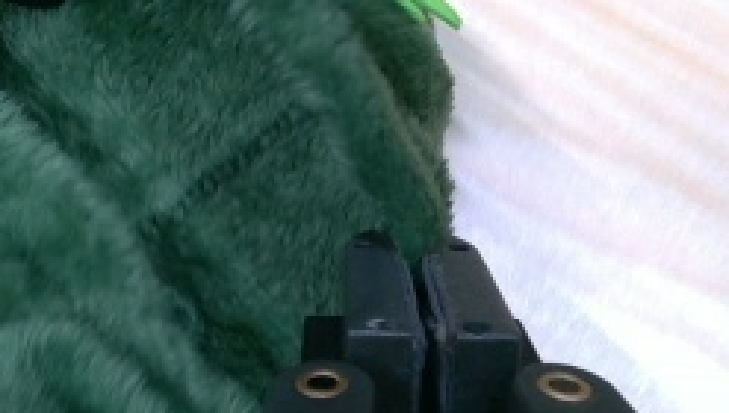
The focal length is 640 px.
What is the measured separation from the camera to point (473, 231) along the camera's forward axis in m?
0.146

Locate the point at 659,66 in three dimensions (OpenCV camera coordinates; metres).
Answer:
(0.072, -0.034, 0.161)

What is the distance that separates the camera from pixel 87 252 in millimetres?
113

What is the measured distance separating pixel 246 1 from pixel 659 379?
10.5cm

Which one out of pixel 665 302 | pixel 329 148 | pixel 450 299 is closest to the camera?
pixel 450 299

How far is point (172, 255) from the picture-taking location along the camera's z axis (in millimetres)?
118

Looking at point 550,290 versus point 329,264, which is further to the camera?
point 550,290

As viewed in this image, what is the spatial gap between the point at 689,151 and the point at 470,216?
0.172 feet

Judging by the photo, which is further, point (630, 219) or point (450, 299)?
point (630, 219)

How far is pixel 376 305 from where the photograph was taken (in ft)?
0.262

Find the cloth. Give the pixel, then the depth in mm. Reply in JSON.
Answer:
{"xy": [87, 219], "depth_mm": 115}

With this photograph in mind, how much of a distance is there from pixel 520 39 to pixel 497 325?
0.367 ft

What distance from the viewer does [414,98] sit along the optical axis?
0.393ft

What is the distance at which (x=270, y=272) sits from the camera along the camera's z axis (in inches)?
4.49

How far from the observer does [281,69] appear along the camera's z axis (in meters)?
0.104

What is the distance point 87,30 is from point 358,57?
0.063 meters

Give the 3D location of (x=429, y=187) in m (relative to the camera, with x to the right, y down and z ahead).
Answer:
(0.011, -0.003, 0.108)

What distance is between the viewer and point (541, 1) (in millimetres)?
174
